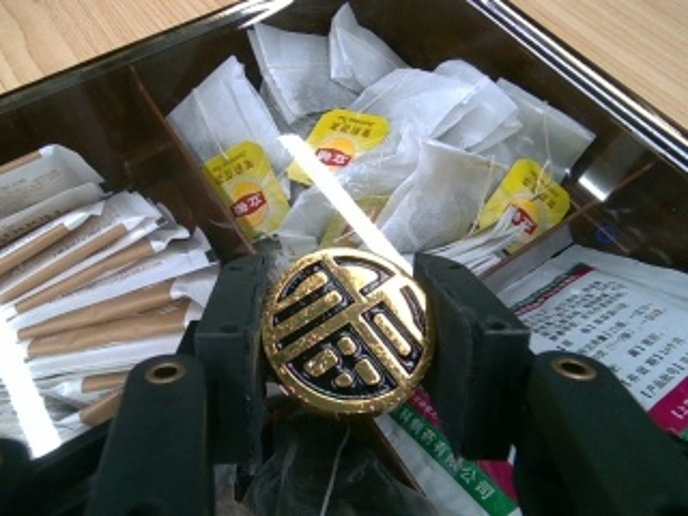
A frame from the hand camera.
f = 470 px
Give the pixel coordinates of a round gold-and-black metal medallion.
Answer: 345,330
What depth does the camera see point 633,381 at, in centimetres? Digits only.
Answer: 12.9
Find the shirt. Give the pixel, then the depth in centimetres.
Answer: No shirt visible.
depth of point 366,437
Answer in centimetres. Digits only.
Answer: 11.0
